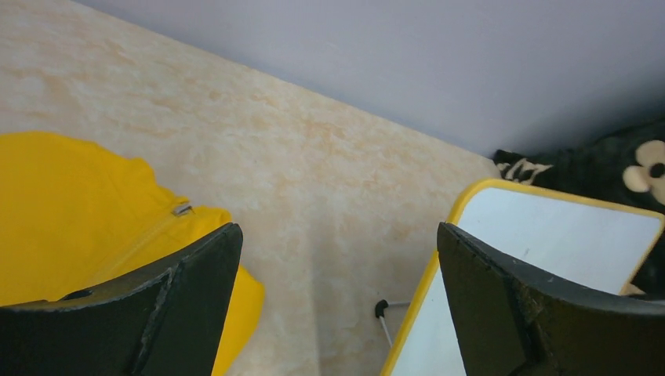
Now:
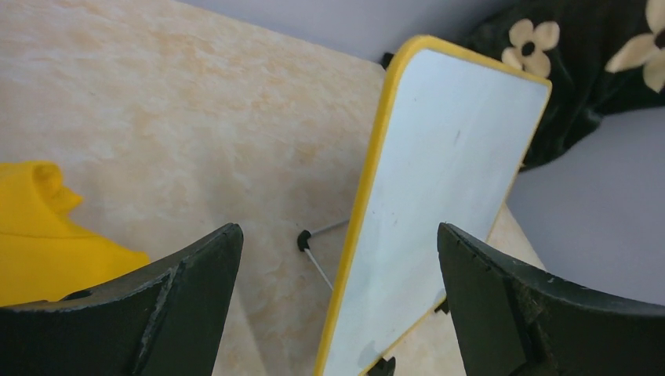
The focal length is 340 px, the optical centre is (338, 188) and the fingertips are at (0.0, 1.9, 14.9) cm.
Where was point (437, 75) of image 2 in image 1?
[503, 205]
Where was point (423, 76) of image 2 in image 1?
[488, 205]
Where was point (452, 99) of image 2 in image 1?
[520, 224]
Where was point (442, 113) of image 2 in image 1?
[509, 234]
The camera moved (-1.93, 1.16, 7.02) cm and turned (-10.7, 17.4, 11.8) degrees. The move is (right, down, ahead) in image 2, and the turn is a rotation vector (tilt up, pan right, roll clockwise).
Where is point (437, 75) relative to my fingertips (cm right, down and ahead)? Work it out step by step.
Same point in image 1: (503, 205)
Lens distortion: small
Without the rotation = (503, 205) rotated by (10.7, -17.4, -11.8) degrees = (384, 121)
Parallax in x = 384 − 437 = -53 px
Pixels from centre = 384 − 338 = 46 px
Depth = (focal length × move right − pixels from centre × move ahead) ÷ parallax = (340 × (-1.93) − 46 × 7.02) ÷ (-53) = (-656.2 − 322.92) ÷ (-53) = -979.12 ÷ (-53) = 18.5 cm
Right of the camera = (x − centre x) × depth ÷ focal length = (437 − 338) × 18.5 ÷ 340 = 5.4 cm
Down from the camera = (y − centre y) × depth ÷ focal length = (75 − 188) × 18.5 ÷ 340 = -6.1 cm
From the fingertips = (right, down, depth) − fingertips = (5.4, -6.1, 18.5) − (0.0, 1.9, 14.9) = (5.4, -8.0, 3.6) cm
If I closed now, would that point be between the fingertips? no
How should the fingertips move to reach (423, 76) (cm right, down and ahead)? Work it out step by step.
Same point in image 1: (488, 205)
Lens distortion: small
Without the rotation = (488, 205) rotated by (10.7, -17.4, -11.8) degrees = (372, 123)
Parallax in x = 372 − 423 = -51 px
Pixels from centre = 372 − 338 = 34 px
Depth = (focal length × move right − pixels from centre × move ahead) ÷ parallax = (340 × (-1.93) − 34 × 7.02) ÷ (-51) = (-656.2 − 238.68) ÷ (-51) = -894.88 ÷ (-51) = 17.5 cm
Right of the camera = (x − centre x) × depth ÷ focal length = (423 − 338) × 17.5 ÷ 340 = 4.4 cm
Down from the camera = (y − centre y) × depth ÷ focal length = (76 − 188) × 17.5 ÷ 340 = -5.8 cm
From the fingertips = (right, down, depth) − fingertips = (4.4, -5.8, 17.5) − (0.0, 1.9, 14.9) = (4.4, -7.7, 2.6) cm
If I closed now, would that point be between the fingertips? no
